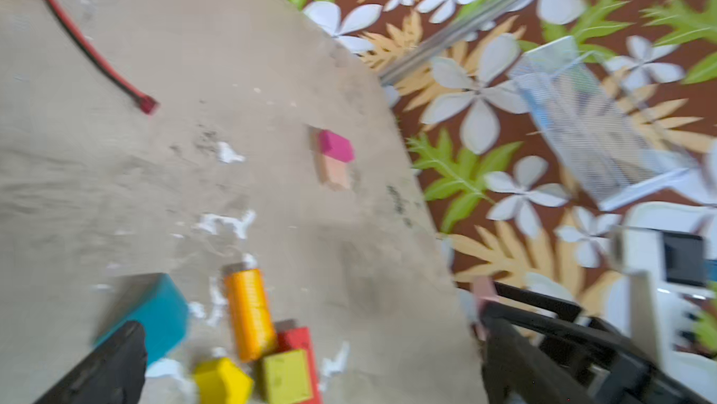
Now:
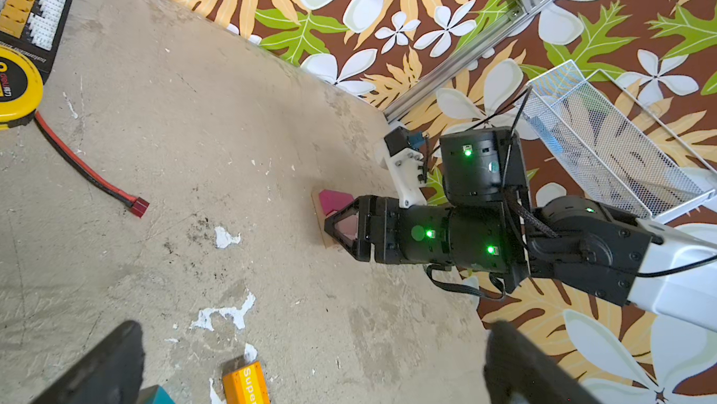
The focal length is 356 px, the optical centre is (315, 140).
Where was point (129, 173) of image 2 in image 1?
[137, 71]
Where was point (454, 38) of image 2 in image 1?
[457, 6]
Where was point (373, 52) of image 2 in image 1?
[377, 8]
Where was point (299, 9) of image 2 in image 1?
out of view
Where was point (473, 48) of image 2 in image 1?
[473, 19]
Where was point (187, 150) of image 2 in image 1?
[194, 63]
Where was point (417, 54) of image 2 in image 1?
[419, 17]
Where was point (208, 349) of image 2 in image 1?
[211, 250]
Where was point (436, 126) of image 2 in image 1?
[427, 93]
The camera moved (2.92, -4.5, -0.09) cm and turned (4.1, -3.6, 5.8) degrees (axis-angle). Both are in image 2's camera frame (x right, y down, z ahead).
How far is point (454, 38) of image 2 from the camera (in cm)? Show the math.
Same point in image 1: (457, 6)
Lens distortion: small, but non-square pixels can throw off triangulation
Depth ≈ 82.0 cm
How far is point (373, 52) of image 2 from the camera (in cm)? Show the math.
Same point in image 1: (377, 8)
Lens distortion: small, but non-square pixels can throw off triangulation
Depth ≈ 77.1 cm
